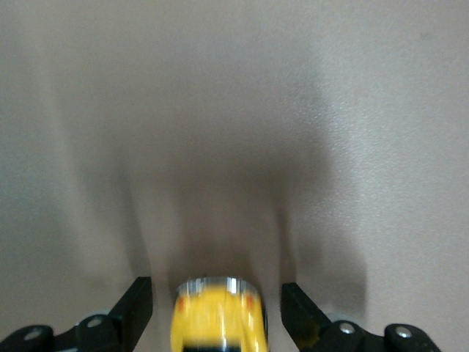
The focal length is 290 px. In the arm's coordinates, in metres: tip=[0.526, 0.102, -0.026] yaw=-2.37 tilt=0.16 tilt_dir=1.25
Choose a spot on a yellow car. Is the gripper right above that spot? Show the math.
Yellow car: pixel (218, 317)
Where the gripper would land: (218, 286)
Offset right in the image ≈ 0.009 m
Offset up in the image ≈ 0.012 m, ignoring height (the point only appears below the landing spot because of the viewpoint)
Image right, in the arm's axes = (cos(yaw), sin(yaw)) = (cos(-2.37), sin(-2.37)) = (-0.717, -0.697)
Image up, in the arm's axes = (-sin(yaw), cos(yaw)) = (0.697, -0.717)
Move = offset right × image right + offset up × image up = 0.009 × (-0.717, -0.697) + 0.012 × (0.697, -0.717) = (0.002, -0.015) m
Target = tip + move = (0.526, 0.102) + (0.002, -0.015) = (0.528, 0.087) m
Distance to move = √(0.002² + (-0.015)²) = 0.015 m
Lined up (within 0.02 m)? 0.015 < 0.02, so yes
